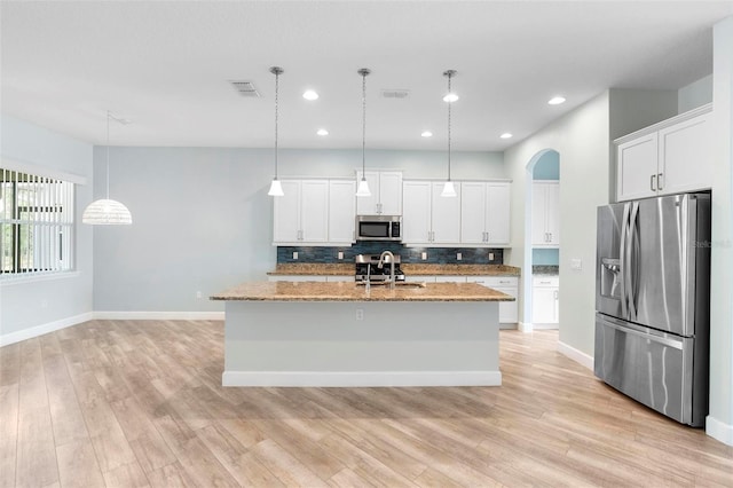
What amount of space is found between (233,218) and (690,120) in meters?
6.00

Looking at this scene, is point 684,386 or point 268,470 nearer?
point 268,470

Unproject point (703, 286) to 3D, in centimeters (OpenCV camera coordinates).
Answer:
(249, 32, 283)

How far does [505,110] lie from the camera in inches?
180

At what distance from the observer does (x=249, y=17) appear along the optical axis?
271 cm

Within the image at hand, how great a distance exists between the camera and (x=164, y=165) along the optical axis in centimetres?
652

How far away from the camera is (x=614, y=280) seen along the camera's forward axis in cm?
356

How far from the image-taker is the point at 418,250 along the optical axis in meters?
6.62

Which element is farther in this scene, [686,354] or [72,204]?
[72,204]

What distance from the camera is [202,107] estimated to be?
4.53 m

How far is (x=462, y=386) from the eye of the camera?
365cm

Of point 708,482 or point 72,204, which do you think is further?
point 72,204

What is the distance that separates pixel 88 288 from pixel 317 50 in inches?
230

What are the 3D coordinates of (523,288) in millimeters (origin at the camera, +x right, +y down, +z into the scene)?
(2445, 685, 5941)

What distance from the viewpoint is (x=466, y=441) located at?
264 cm

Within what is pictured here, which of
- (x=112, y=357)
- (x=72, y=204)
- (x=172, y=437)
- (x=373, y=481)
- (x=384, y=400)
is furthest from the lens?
(x=72, y=204)

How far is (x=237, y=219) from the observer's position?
6531 millimetres

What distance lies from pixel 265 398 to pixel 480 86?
3.62 metres

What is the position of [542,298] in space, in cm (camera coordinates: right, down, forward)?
(278, 86, 605)

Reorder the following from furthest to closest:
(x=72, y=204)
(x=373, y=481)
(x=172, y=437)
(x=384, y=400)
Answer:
(x=72, y=204)
(x=384, y=400)
(x=172, y=437)
(x=373, y=481)

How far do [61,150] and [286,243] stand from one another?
3655mm

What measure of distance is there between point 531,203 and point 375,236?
8.21 feet

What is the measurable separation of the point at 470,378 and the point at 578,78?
3060 millimetres
